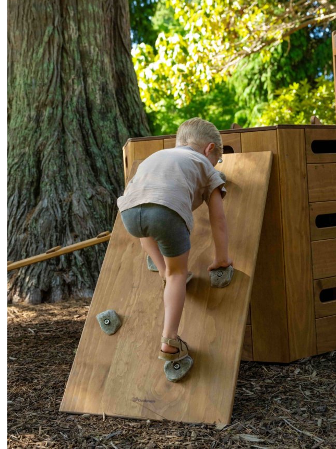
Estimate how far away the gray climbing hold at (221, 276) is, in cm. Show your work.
Edge pixels: (209, 274), (233, 274)
True size ≈ 12.7 cm
Size in the image = 233 - 209 = 24 px
Focal length ≈ 630 px
Distance from the camera = focal length × true size / size in the image = 630 × 12.7 / 24 = 333.4 cm
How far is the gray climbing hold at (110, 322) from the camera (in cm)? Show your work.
Edge pixels: (105, 310), (115, 333)
True size ≈ 13.1 cm
Size in the image = √((115 - 105)² + (333 - 310)²) = 25 px
Distance from the camera = focal length × true size / size in the image = 630 × 13.1 / 25 = 330.1 cm
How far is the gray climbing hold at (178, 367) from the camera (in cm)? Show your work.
Edge pixels: (163, 370), (193, 362)
True size ≈ 14.9 cm
Size in the image = √((193 - 163)² + (370 - 362)²) = 31 px
Distance from the camera = focal length × true size / size in the image = 630 × 14.9 / 31 = 302.8 cm
